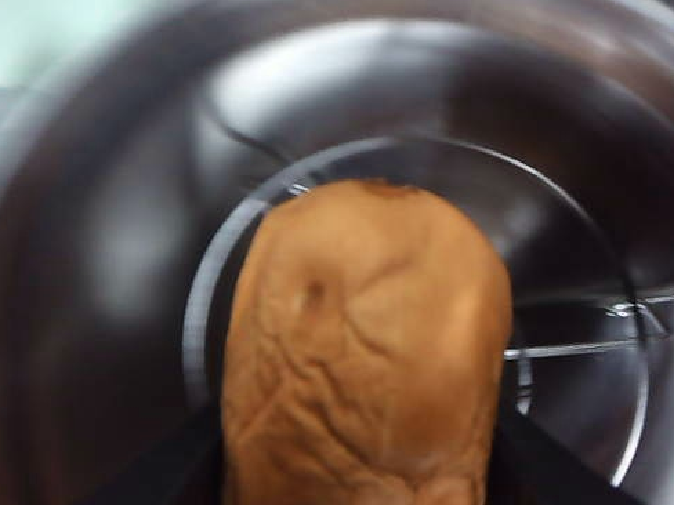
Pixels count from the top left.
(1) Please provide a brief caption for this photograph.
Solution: Wrinkled orange-brown item above a metal container
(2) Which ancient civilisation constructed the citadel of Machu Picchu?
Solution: The Inca civilisation constructed Machu Picchu in the fifteenth century.
(3) Work out how far the orange-brown potato at (363,384) is from the camera's viewpoint.
Solution: Approximately 89 millimetres
(4) How far apart are the spot at pixel (299,471) and the spot at pixel (171,255) in real space, point to point?
Solution: Approximately 77 millimetres
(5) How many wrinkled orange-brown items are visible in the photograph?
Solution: There is one wrinkled orange-brown item visible.
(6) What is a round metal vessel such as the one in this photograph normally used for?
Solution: It is normally used for holding, preparing or cooking food.
